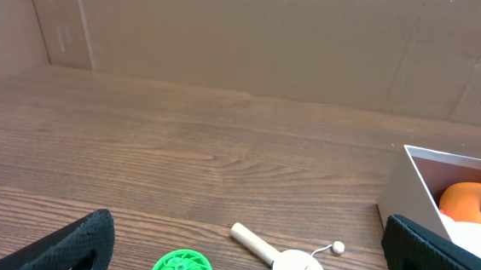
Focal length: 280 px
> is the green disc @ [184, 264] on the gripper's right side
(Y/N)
N
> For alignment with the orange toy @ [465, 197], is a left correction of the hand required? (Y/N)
N
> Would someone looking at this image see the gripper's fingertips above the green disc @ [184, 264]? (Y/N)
Y.
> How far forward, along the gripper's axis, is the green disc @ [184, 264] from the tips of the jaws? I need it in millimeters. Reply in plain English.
In the gripper's forward direction, the gap from the tips to the green disc @ [184, 264] measures 87 mm.
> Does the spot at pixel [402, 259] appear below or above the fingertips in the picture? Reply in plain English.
The spot at pixel [402, 259] appears below the fingertips in the picture.
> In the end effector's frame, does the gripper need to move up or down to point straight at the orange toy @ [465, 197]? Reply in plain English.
In the gripper's frame, pointing straight at the orange toy @ [465, 197] requires the gripper to move down.
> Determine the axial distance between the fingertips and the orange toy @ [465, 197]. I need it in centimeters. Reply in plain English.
The along-axis distance from the fingertips to the orange toy @ [465, 197] works out to 15.5 cm.
